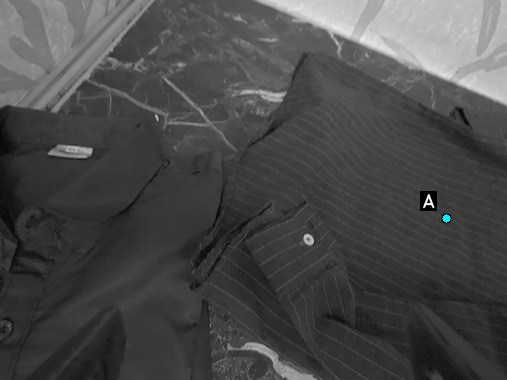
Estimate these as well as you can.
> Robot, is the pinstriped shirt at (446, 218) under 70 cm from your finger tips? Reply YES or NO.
YES
